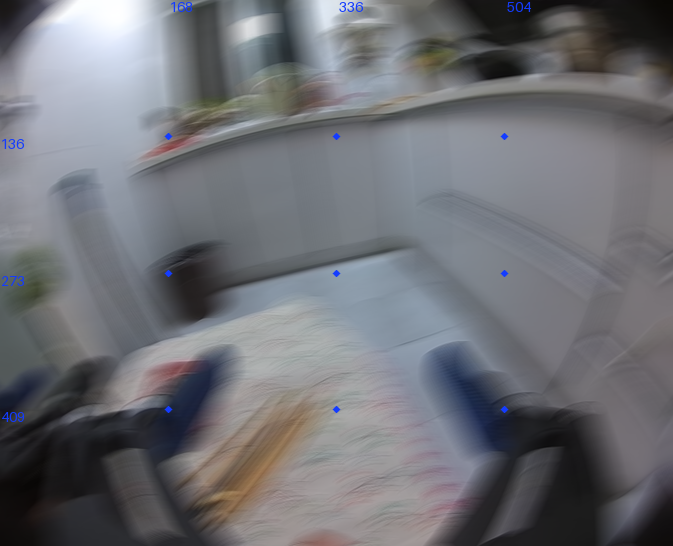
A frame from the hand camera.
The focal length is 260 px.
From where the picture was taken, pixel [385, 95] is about 135.6 cm away.
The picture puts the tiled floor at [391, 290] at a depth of 110.6 cm.
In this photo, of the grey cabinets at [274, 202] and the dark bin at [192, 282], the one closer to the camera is the dark bin.
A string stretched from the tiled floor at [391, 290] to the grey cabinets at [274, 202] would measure 67.8 cm.
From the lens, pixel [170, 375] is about 36.0 cm away.
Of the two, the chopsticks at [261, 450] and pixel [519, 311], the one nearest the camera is the chopsticks at [261, 450].
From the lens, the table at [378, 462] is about 27.5 cm away.
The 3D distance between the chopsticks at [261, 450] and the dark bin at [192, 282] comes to 89.1 cm.
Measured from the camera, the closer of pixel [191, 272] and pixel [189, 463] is pixel [189, 463].
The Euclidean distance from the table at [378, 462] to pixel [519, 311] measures 56.8 cm.
